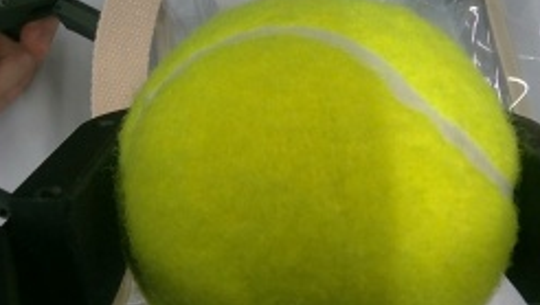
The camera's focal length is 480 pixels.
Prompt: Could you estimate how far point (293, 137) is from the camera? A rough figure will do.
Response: Around 0.07 m

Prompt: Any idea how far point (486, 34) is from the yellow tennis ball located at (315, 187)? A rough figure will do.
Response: Around 0.33 m

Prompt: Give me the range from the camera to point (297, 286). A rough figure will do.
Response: Around 0.07 m

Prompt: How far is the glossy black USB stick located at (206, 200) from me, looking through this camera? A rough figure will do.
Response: Not in this picture

